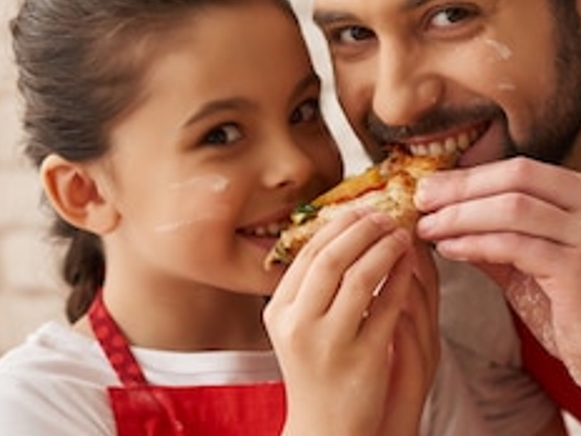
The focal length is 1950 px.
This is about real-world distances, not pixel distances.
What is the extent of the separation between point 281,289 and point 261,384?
0.55 feet

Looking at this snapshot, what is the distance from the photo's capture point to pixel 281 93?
182cm

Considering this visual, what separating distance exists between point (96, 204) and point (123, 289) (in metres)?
0.09

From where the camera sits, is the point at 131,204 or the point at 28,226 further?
the point at 28,226

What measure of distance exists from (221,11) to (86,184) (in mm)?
218

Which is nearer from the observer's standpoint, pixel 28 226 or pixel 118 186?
pixel 118 186

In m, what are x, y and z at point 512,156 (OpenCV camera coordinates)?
(0.22, -0.06, 1.89)

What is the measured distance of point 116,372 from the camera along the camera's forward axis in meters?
1.86

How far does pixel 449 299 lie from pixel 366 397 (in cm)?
45

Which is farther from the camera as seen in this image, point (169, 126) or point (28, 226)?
point (28, 226)

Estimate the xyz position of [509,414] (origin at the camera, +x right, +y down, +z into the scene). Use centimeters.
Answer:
(25, 22, 222)

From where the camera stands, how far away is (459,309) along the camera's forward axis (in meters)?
2.13

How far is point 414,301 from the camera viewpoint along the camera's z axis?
180cm

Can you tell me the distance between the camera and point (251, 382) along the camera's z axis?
1.89 metres

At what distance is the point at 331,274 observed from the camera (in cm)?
169

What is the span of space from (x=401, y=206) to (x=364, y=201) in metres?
0.04

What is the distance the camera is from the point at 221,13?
1815 millimetres

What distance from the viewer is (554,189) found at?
1.72m

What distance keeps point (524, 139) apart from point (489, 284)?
10.7 inches

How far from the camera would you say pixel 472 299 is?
2.12 meters

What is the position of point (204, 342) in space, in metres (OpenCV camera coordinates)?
(-0.08, 0.12, 1.92)
